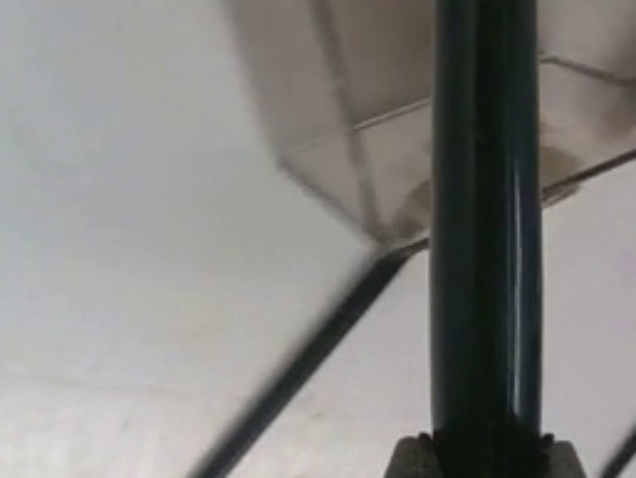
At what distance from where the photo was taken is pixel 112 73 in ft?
0.793

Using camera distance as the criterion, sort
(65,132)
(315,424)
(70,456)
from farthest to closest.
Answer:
(315,424), (70,456), (65,132)

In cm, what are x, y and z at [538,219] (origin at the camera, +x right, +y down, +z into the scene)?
(2.7, -0.2, 12.6)

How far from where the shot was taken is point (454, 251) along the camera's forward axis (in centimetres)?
12.6

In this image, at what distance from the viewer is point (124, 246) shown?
9.99 inches

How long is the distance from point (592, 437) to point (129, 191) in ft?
0.534

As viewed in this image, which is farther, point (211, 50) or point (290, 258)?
point (290, 258)

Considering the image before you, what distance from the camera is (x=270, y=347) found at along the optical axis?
0.274 meters

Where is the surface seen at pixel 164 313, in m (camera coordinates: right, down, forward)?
(-0.035, 0.018, 0.262)

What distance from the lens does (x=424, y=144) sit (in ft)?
0.893

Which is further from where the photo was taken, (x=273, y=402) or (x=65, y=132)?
(x=273, y=402)

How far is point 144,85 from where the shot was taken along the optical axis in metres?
0.245

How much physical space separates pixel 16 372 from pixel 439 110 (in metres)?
0.157

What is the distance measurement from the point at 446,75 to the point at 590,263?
0.624 feet

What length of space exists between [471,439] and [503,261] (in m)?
0.022

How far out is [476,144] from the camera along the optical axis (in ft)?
0.406

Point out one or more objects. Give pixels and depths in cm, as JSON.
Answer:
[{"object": "black brush", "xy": [486, 105], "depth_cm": 12.3}]

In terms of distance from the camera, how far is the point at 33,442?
26.0 centimetres
